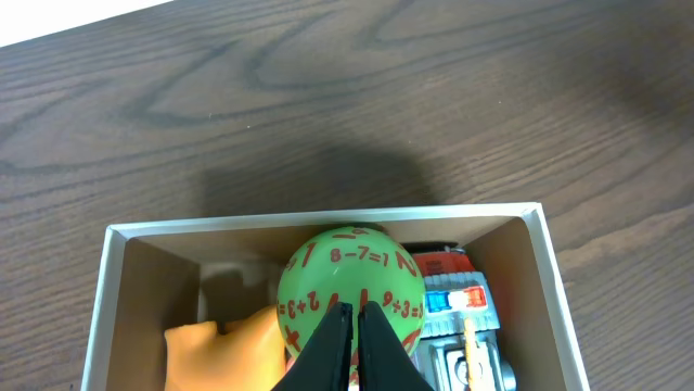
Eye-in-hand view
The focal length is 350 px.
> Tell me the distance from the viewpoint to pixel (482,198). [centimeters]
Approximately 26.4 cm.
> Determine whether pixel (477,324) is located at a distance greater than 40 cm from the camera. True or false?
false
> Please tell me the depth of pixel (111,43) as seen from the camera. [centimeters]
Pixel (111,43) sits about 29.5 cm away.
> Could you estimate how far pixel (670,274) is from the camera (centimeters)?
25.0 cm, roughly.
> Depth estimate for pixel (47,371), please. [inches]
About 8.4 in from the camera.
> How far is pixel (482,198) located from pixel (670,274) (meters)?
Roughly 0.143 m.
